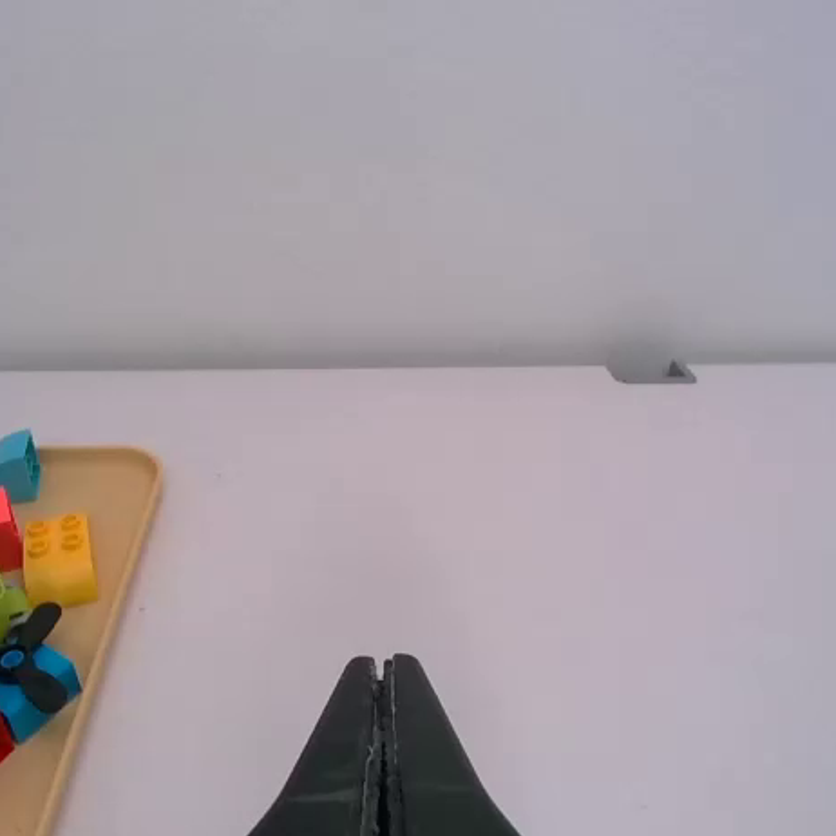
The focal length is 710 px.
[request] The yellow-orange block seen at (58, 552) lands on which side, left or right, if the image is flipped side-to-side?
[reply] right
[request] Viewing this photo on a small screen that starts at the top and scrolls down, which of the yellow-orange block seen at (58, 552) or the blue block seen at (26, 719) comes into view last?
[reply] the blue block
